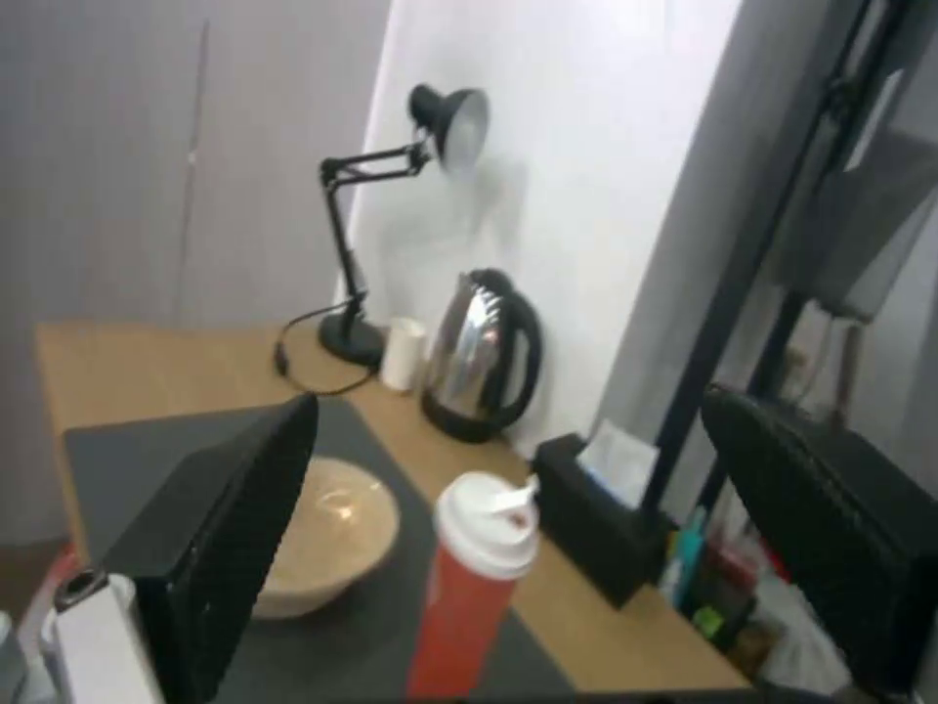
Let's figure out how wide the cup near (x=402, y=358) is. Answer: Roughly 7.4 centimeters.
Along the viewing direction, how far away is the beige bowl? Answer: Roughly 56.6 centimeters.
